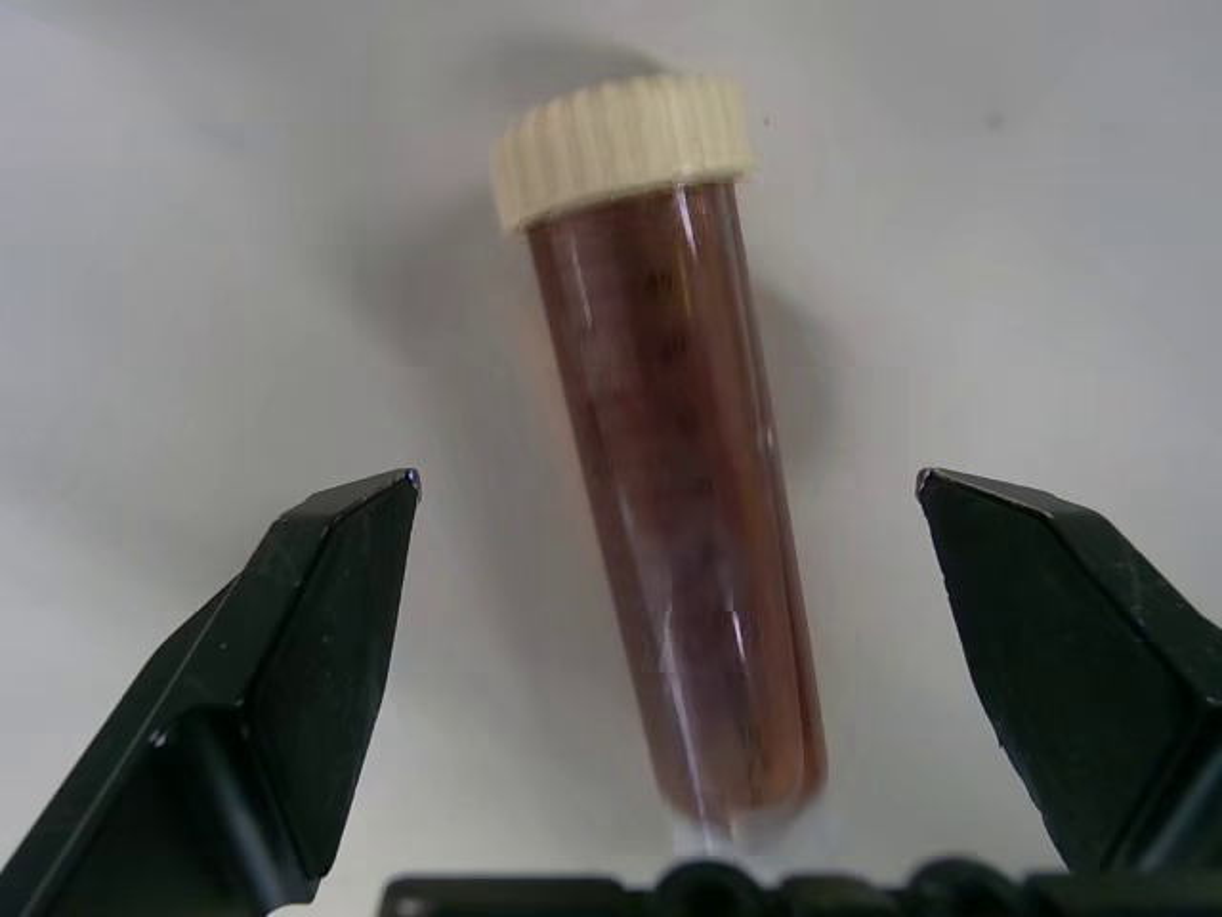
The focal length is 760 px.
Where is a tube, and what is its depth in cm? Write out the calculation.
Position in the image: (673, 497)
Endpoints: (609, 83), (706, 829)
Apparent size = sqrt((706 - 609)^2 + (829 - 83)^2) = 752 px
True size ≈ 10.6 cm
Distance = focal length * true size / apparent size = 760 * 10.6 / 752 = 10.7 cm
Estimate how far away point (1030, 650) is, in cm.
7.9
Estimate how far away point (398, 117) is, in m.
0.110
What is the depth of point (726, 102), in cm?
9.8
